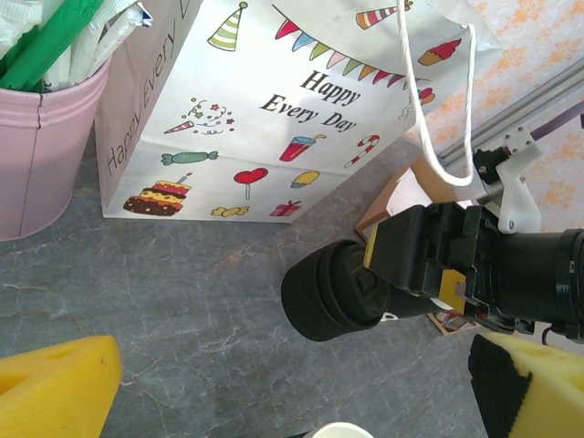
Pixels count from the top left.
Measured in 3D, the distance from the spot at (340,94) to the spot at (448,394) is 42 centimetres.
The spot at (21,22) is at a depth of 12 centimetres.
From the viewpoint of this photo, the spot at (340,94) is 25 centimetres away.
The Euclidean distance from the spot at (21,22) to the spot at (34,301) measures 20 centimetres.
